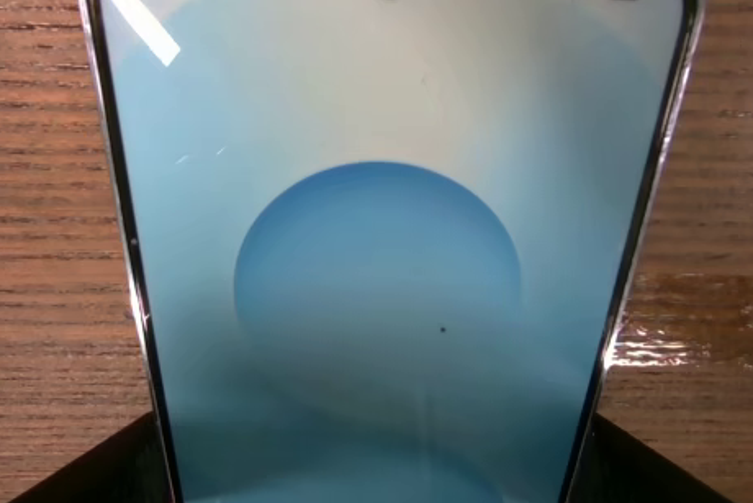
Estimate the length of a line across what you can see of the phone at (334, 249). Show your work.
Real span ≈ 7.1 cm
Opposite edges: (126, 249), (635, 249)
Span in pixels = 635 - 126 = 509 px
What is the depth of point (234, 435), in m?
0.084
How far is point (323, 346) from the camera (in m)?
0.078
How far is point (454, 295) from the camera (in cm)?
7.5
